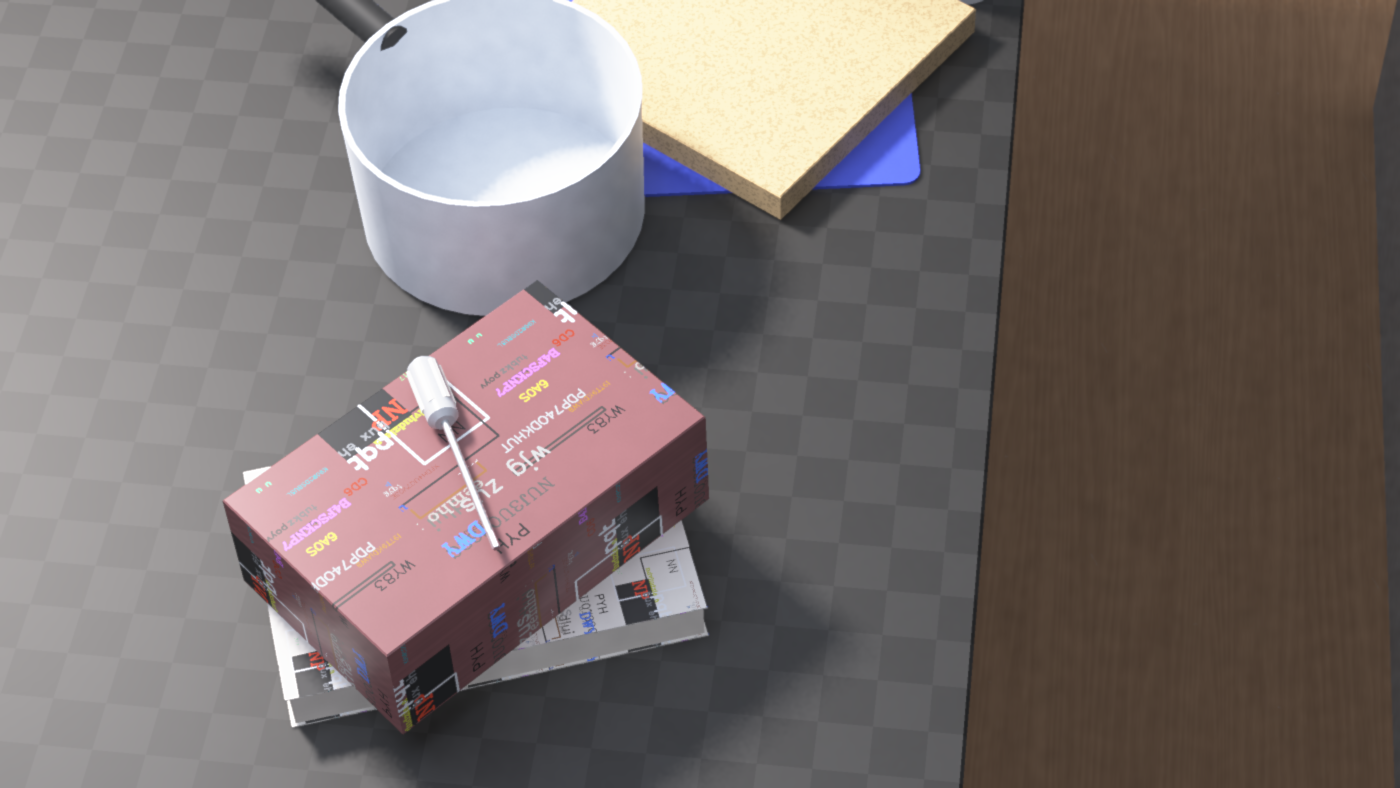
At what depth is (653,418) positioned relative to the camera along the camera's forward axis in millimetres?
1437

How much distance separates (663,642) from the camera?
146.5cm

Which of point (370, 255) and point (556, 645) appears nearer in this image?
point (556, 645)

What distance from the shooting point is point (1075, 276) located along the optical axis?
2.534m

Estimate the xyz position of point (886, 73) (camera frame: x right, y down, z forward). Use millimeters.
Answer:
(112, -192, 1692)

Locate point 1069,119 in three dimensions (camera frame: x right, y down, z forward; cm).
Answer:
(34.7, -25.8, 265.7)

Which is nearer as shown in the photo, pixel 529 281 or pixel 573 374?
pixel 573 374

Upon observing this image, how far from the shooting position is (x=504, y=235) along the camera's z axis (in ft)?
5.092

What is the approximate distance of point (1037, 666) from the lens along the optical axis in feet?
7.464

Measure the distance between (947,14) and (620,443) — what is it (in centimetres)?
43.5

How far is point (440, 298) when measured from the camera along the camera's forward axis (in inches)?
63.18

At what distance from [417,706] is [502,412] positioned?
15.6cm

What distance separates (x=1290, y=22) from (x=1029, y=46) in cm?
25.4

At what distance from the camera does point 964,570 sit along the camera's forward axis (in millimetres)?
1490

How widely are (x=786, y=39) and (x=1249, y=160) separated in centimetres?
101.3

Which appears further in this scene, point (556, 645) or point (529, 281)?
point (529, 281)

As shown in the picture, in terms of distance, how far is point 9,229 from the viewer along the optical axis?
166.3 cm
